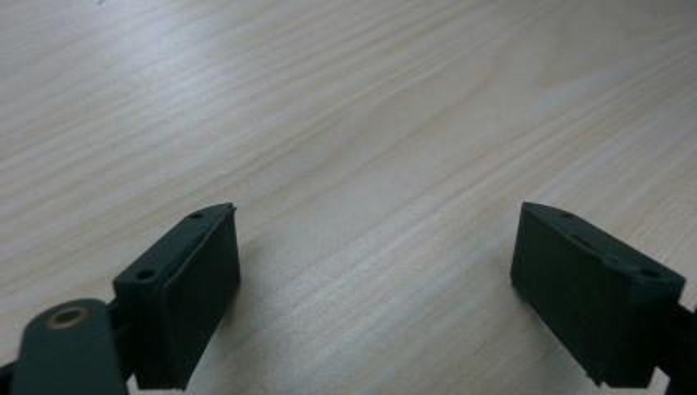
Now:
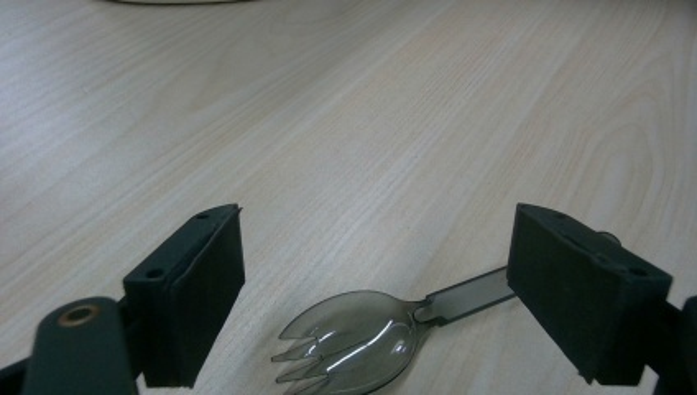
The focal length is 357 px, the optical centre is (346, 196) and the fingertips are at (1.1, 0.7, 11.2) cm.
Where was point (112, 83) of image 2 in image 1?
[438, 30]
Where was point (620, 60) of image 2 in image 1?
out of view
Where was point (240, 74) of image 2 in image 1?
[593, 51]
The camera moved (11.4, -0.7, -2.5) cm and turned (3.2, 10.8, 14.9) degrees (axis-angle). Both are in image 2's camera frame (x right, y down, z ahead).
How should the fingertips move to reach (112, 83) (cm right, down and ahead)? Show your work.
In image 1: (438, 30)
Lens distortion: small
Without the rotation = (438, 30) rotated by (-3.2, -10.8, -14.9) degrees = (327, 48)
Parallax in x = 327 - 112 = 215 px
Pixels from centre = 327 - 346 = -19 px
Depth = (focal length * move right - pixels from centre * move ahead) / parallax = (357 * 11.4 - (-19) * (-2.5)) / 215 = (4069.8 - 47.5) / 215 = 4022.3 / 215 = 18.7 cm
Right of the camera ≈ -12.4 cm
Down from the camera ≈ -6.0 cm
From the fingertips = (right, down, depth) - fingertips = (-12.4, -6.0, 18.7) - (1.1, 0.7, 11.2) = (-13.5, -6.7, 7.5) cm
Is that point where the fingertips would close? no
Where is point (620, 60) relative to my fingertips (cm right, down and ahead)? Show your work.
In image 1: out of view, so can't triangulate
Depth ≈ 21.8 cm
Right of the camera ≈ 16.9 cm
Down from the camera ≈ -8.5 cm
From the fingertips = (right, down, depth) - fingertips = (16.9, -8.5, 21.8) - (1.1, 0.7, 11.2) = (15.8, -9.2, 10.6) cm
Is that point where the fingertips would close? no
